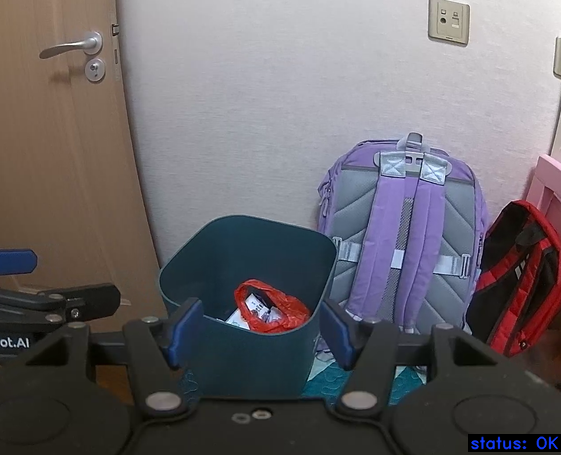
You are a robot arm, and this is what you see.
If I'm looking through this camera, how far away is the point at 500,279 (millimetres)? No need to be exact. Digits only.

561

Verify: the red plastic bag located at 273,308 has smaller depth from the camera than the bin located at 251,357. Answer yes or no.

no

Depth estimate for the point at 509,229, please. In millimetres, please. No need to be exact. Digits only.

566

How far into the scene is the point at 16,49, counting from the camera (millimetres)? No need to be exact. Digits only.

513

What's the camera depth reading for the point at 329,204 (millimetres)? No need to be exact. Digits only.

631

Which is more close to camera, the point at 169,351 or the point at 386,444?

point at 386,444

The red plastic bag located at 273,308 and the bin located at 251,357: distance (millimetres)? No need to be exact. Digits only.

187

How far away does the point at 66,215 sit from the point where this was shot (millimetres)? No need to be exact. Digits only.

781

